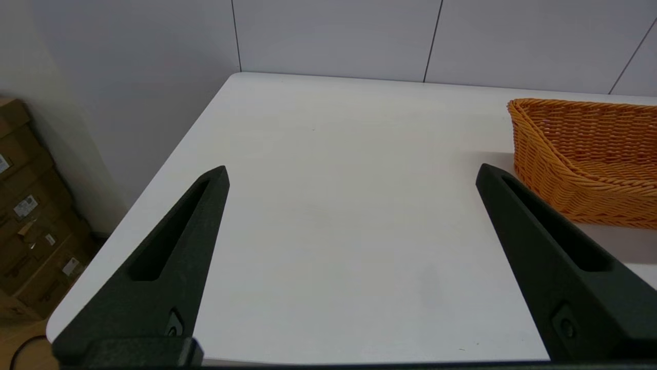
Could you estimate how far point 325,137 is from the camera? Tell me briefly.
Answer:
Point 325,137 is at a depth of 52.9 centimeters.
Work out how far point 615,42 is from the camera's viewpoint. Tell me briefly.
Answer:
Point 615,42 appears at a camera distance of 65.6 centimeters.
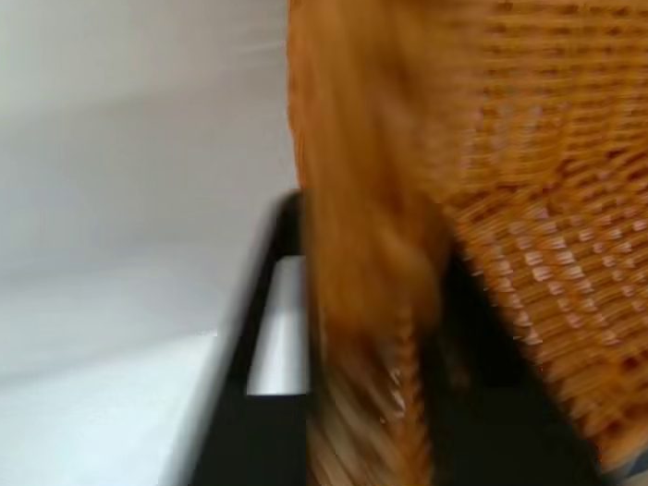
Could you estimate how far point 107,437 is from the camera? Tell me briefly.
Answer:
Point 107,437 is at a depth of 25.1 centimeters.
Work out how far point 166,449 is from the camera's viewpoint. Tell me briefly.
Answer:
Point 166,449 appears at a camera distance of 26.9 centimeters.
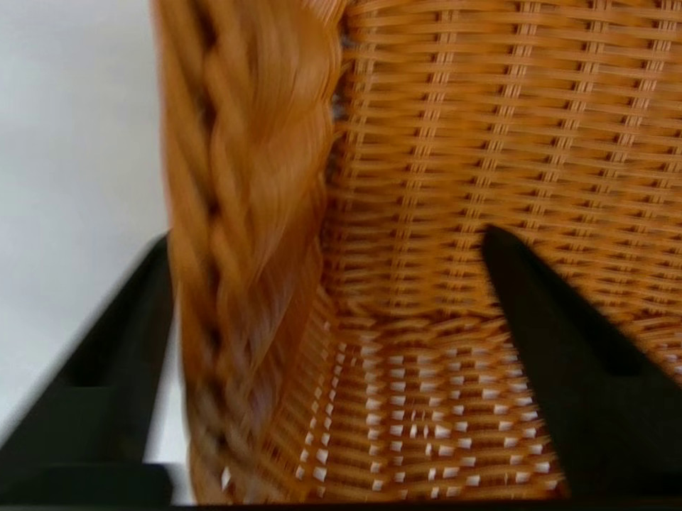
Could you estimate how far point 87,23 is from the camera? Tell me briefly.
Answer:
Point 87,23 is at a depth of 13.8 centimeters.
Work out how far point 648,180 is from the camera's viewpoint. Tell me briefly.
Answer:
Point 648,180 appears at a camera distance of 17.5 centimeters.
